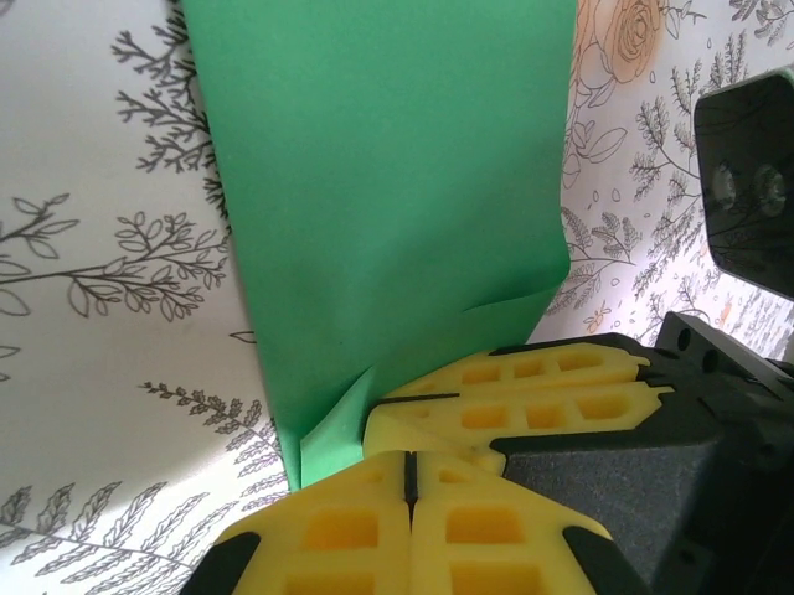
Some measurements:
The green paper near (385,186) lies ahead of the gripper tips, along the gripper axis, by 2.7 cm.
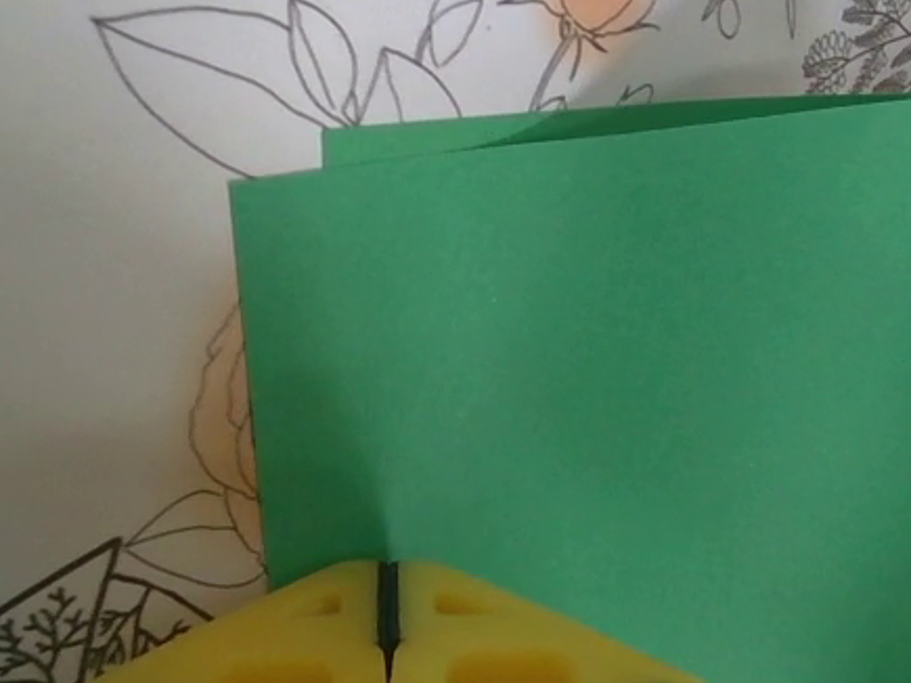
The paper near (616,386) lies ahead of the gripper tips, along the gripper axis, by 1.4 cm.
